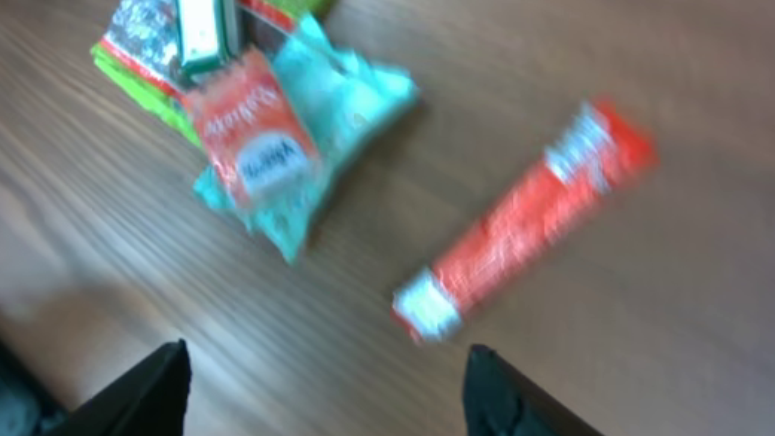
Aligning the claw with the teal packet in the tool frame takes 0.5 inches right and 0.4 inches up.
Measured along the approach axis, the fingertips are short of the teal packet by 7.4 inches.
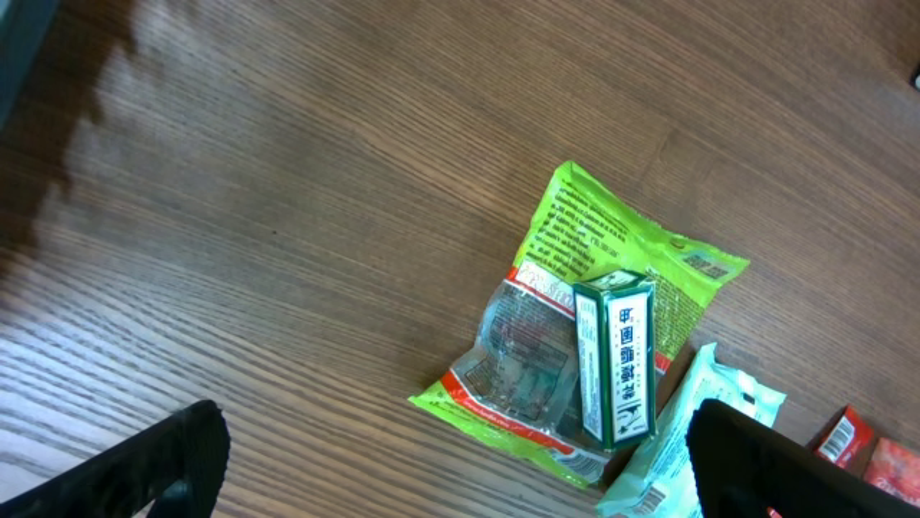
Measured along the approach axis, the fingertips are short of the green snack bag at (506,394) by 4.9 inches.
